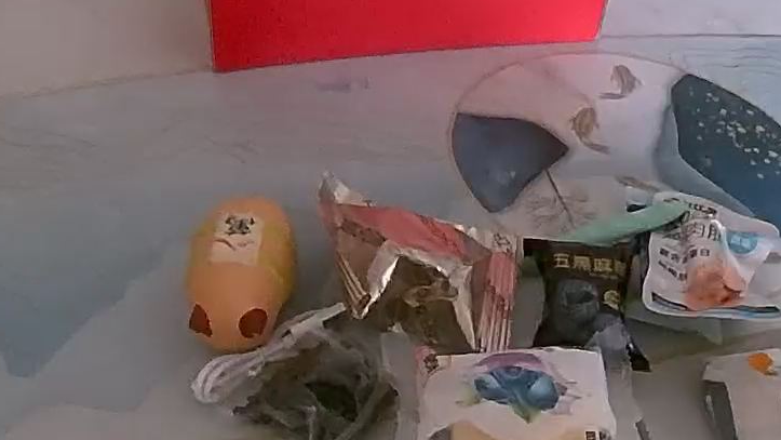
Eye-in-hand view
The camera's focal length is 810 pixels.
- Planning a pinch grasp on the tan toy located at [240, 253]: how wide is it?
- 4.7 cm
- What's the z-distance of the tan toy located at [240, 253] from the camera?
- 32.2 cm
